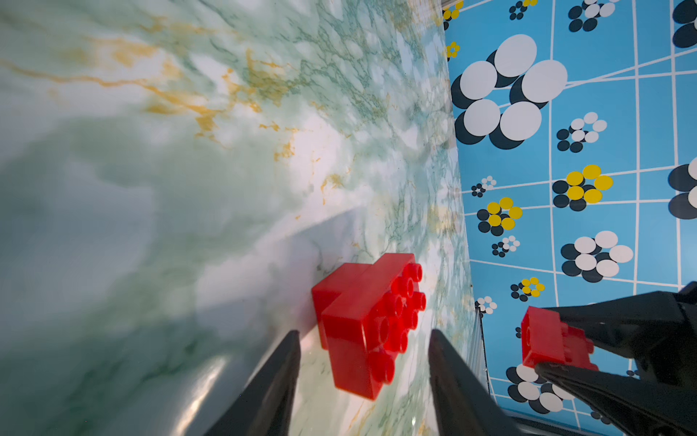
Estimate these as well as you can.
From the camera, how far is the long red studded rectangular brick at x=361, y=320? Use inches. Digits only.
3.5

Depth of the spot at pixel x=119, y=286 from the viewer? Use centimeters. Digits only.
6.1

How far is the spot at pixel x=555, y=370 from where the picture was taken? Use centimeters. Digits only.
16.6

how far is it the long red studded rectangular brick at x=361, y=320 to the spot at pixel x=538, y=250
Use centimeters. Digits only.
60.6

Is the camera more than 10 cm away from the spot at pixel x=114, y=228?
no

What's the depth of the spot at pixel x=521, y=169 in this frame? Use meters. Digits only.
0.535

